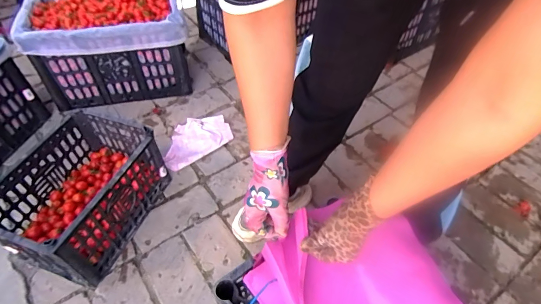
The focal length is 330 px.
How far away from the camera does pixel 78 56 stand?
108.1cm

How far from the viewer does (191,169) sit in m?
1.031

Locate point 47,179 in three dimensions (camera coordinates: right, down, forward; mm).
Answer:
(-572, 72, 868)

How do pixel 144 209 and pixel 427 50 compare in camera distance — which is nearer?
pixel 144 209

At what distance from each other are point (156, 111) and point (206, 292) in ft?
2.255

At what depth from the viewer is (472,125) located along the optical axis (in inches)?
10.90

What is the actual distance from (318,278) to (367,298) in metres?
0.074

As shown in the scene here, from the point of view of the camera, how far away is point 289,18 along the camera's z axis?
0.389m

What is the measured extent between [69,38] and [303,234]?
3.162ft

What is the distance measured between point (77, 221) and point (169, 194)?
0.318 m

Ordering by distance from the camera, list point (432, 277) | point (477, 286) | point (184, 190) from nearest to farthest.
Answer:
point (432, 277), point (477, 286), point (184, 190)

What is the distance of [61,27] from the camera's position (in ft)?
3.482

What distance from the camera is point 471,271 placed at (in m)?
0.834

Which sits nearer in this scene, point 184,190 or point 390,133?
point 184,190

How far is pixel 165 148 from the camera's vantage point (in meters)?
1.116

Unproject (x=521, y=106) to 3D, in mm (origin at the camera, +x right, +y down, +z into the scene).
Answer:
(182, -32, 239)

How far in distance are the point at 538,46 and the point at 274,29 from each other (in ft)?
0.822

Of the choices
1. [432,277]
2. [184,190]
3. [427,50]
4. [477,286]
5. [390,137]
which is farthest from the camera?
[427,50]

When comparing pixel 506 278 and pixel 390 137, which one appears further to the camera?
pixel 390 137

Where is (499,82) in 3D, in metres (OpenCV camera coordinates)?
(0.170, -0.052, 0.247)

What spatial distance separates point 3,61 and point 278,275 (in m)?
1.019

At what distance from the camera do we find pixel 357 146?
109.9cm

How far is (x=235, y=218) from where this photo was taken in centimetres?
88.9
